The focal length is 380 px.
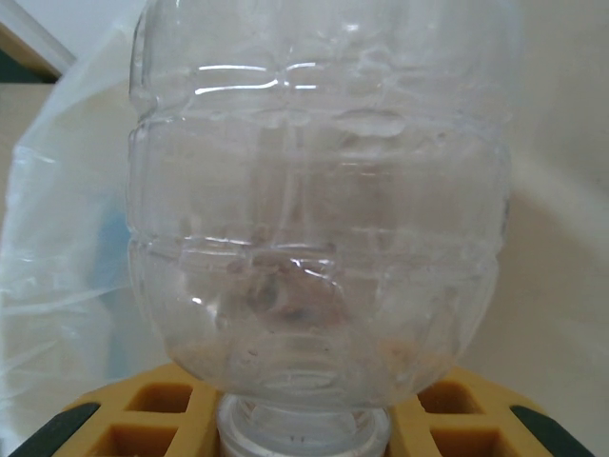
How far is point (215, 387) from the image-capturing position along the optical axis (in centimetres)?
7.0

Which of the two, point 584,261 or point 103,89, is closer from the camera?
point 103,89

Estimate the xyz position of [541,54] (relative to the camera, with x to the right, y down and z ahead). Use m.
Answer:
(0.113, -0.080, 0.174)

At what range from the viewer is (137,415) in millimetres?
59

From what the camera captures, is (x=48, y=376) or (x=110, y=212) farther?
(x=110, y=212)

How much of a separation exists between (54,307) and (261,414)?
11.0cm

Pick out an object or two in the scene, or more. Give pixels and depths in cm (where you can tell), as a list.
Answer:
- clear bottle (320, 220)
- bag liner (68, 248): 14.0 cm

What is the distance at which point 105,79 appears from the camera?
0.15 m

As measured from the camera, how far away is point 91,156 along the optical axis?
0.15m

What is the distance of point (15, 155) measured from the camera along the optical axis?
0.14 metres

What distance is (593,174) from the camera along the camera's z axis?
0.19 m

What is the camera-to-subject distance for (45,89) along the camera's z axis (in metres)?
0.60

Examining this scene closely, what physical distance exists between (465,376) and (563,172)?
0.18 meters

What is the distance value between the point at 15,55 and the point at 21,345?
2.188 ft

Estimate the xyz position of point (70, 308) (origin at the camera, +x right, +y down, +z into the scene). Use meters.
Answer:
(-0.085, 0.031, 0.137)

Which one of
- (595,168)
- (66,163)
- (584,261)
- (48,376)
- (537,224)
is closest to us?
(48,376)

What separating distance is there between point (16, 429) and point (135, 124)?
12.1cm

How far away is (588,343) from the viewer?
0.20m
